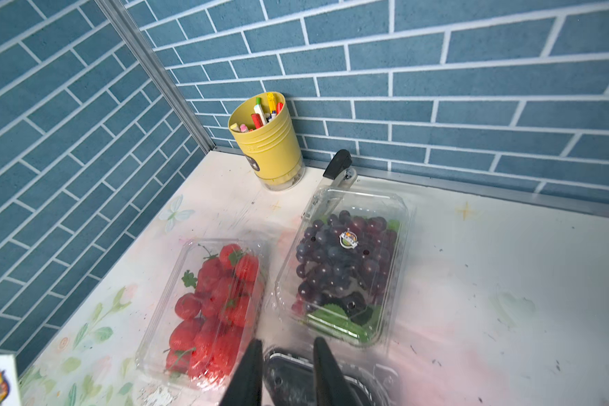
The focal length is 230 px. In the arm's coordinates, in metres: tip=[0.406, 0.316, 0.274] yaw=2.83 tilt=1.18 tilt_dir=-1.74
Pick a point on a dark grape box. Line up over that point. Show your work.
Dark grape box: pixel (344, 265)
Going straight down, the gripper lands at: (351, 398)
Error right in the image ≈ 0.021 m (as if seen from straight overhead; perspective puts the point's pixel left of the landing spot)
Error up in the image ≈ 0.122 m
Image right, in the arm's axes = (cos(yaw), sin(yaw)) = (cos(2.83), sin(2.83)) = (-0.952, 0.307)
Image up, in the arm's axes = (-sin(yaw), cos(yaw)) = (-0.307, -0.952)
Move = error right × image right + error up × image up = 0.021 × (-0.952, 0.307) + 0.122 × (-0.307, -0.952) = (-0.057, -0.110) m
Goal = tip + move = (0.406, 0.316) + (-0.057, -0.110) = (0.349, 0.206) m
Length of the move = √((-0.057)² + (-0.110)²) = 0.124 m
Lined up to begin with (within 0.02 m)? 0.124 ≥ 0.02, so no
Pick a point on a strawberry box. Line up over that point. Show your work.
Strawberry box: pixel (211, 308)
Going straight down, the gripper lands at: (351, 398)
Error right in the image ≈ -0.185 m
Error up in the image ≈ 0.102 m
Image right, in the arm's axes = (cos(yaw), sin(yaw)) = (cos(2.83), sin(2.83)) = (-0.952, 0.307)
Image up, in the arm's axes = (-sin(yaw), cos(yaw)) = (-0.307, -0.952)
Move = error right × image right + error up × image up = -0.185 × (-0.952, 0.307) + 0.102 × (-0.307, -0.952) = (0.145, -0.154) m
Goal = tip + move = (0.406, 0.316) + (0.145, -0.154) = (0.551, 0.162) m
Length of the move = √(0.145² + (-0.154)²) = 0.212 m
Lined up to begin with (within 0.02 m)? 0.212 ≥ 0.02, so no
